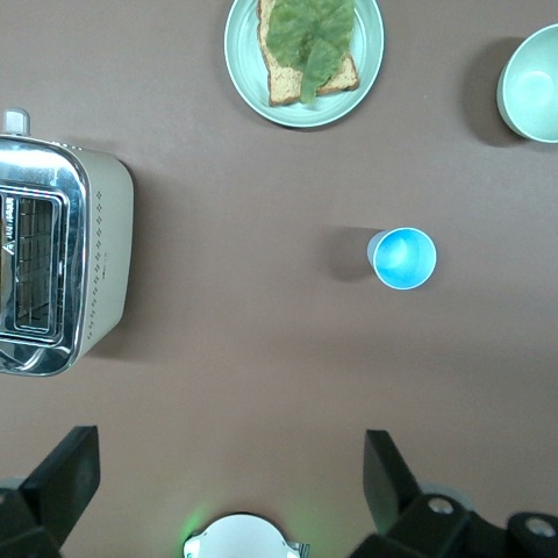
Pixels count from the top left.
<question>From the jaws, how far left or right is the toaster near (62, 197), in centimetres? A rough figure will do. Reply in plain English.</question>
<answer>Maybe 19 centimetres left.</answer>
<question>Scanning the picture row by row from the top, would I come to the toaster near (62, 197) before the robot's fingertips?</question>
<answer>Yes.</answer>
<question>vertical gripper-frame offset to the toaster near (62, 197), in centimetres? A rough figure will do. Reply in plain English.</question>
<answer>A correction of 12 centimetres up.</answer>
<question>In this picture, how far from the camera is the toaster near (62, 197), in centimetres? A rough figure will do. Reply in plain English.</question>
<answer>45 centimetres from the camera.</answer>
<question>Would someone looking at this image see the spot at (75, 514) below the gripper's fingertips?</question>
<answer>Yes.</answer>
